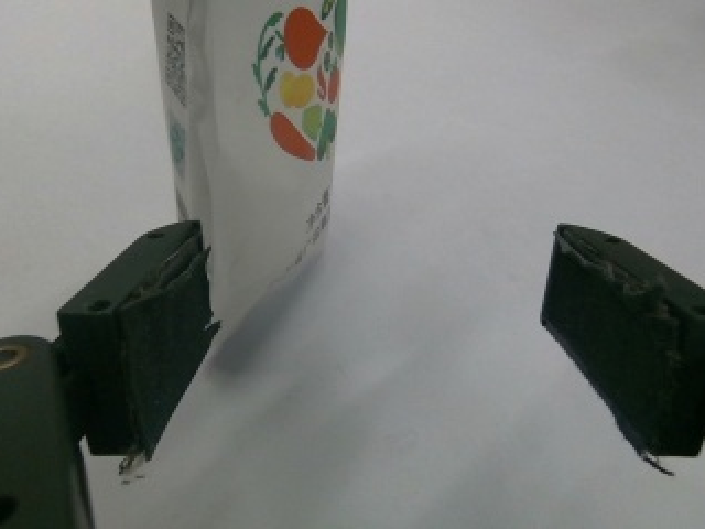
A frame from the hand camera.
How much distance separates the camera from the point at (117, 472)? 11.4 centimeters
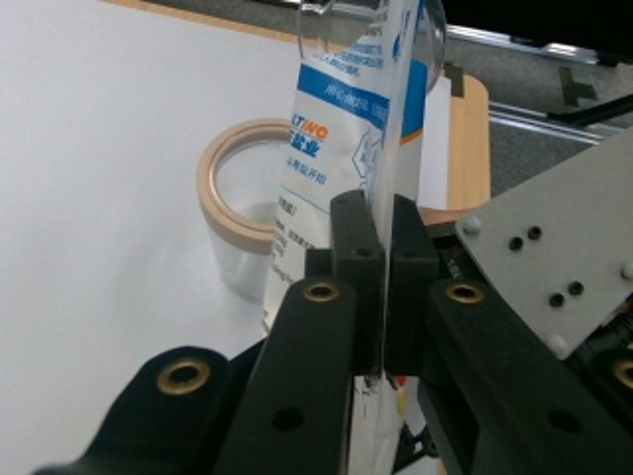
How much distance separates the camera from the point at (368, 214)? 10.6 centimeters
